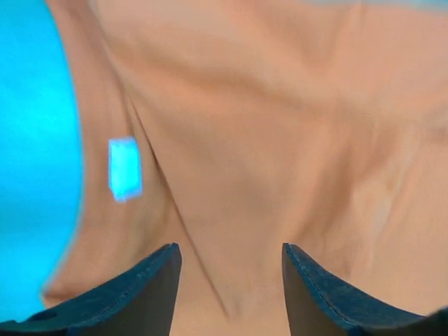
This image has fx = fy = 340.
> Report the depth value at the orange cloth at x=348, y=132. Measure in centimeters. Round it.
24 centimetres
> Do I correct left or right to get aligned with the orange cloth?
right
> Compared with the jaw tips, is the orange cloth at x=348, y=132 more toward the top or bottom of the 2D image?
top
